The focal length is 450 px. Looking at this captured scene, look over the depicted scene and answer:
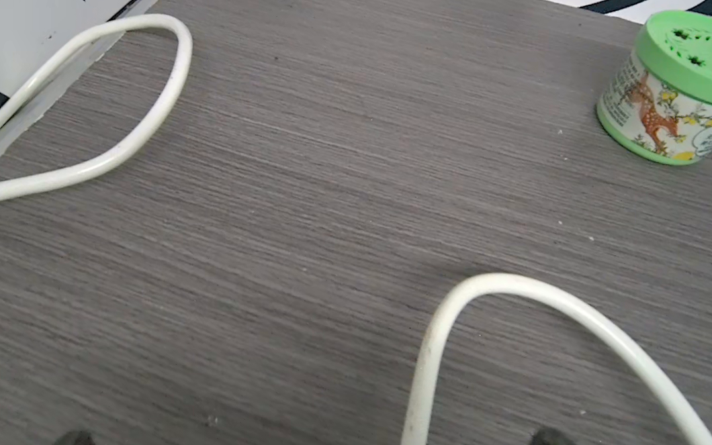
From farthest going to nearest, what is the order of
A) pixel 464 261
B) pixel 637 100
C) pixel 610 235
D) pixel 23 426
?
pixel 637 100 → pixel 610 235 → pixel 464 261 → pixel 23 426

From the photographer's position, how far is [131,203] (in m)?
0.190

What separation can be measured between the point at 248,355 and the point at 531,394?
0.105 m

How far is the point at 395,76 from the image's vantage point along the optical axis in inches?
11.21

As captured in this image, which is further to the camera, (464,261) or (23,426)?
(464,261)

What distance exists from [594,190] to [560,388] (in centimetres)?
11.3

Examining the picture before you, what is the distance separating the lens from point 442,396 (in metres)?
0.169

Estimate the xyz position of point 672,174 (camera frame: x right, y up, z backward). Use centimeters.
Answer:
(17.3, 2.6, -27.3)

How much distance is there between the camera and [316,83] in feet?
0.875

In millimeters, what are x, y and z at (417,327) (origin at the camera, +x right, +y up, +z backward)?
(23, -38, -183)

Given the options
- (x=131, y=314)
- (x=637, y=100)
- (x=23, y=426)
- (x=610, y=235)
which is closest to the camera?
(x=23, y=426)

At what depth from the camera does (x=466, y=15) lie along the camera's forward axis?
1.135ft

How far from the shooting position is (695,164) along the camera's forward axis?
28.3 centimetres

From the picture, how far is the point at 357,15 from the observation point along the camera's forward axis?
0.323 meters

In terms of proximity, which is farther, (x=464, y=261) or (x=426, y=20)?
(x=426, y=20)

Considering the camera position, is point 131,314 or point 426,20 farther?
point 426,20

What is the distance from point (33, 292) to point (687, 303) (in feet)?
0.895

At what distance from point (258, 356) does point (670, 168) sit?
9.85 inches

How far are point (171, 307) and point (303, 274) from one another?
0.175ft

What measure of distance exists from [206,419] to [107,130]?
0.146 m

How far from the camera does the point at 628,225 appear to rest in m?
0.242

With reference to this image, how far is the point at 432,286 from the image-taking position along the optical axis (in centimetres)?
19.5

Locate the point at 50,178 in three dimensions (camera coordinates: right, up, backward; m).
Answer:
(-0.133, 0.018, -0.179)
